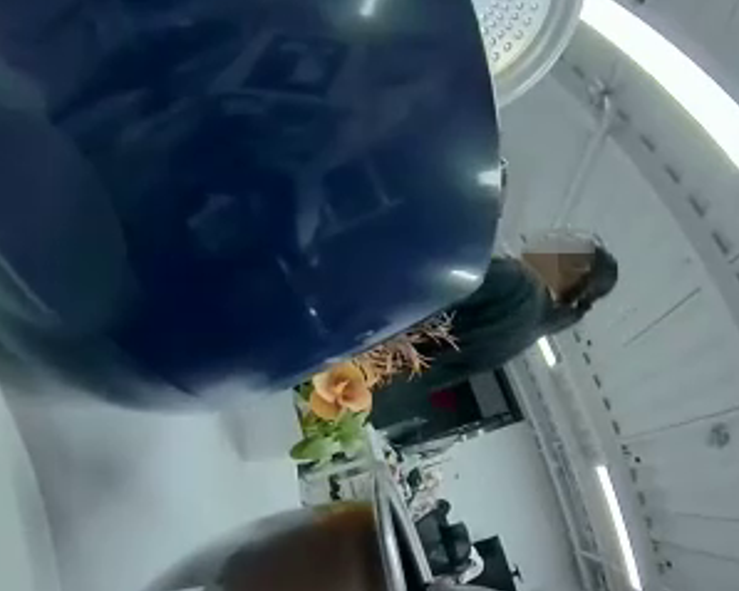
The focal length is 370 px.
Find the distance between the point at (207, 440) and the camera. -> About 27.6 cm.
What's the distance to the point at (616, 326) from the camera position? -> About 288.2 cm.
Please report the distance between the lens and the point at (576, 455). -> About 367.2 cm.
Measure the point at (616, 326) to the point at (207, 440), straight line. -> About 338.3 cm.
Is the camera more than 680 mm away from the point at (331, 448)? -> Nope.
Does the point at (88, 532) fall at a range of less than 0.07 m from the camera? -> Nope.
